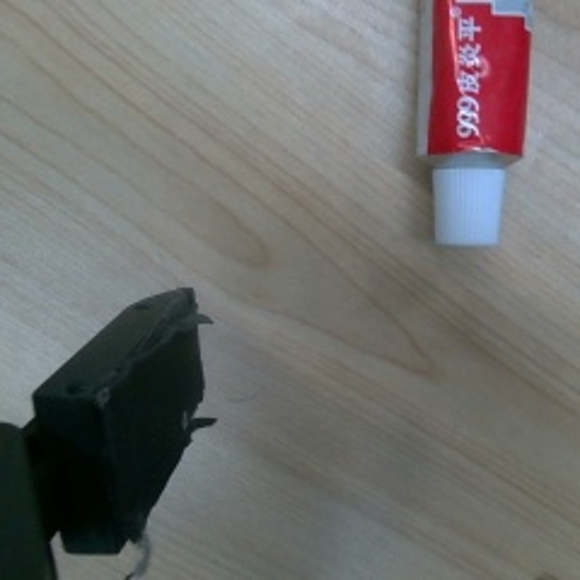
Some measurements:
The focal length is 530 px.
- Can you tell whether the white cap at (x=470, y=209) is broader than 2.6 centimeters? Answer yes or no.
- no
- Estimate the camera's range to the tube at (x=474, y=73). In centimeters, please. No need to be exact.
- about 10 centimeters
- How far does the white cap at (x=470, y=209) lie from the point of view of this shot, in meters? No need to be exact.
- about 0.10 meters
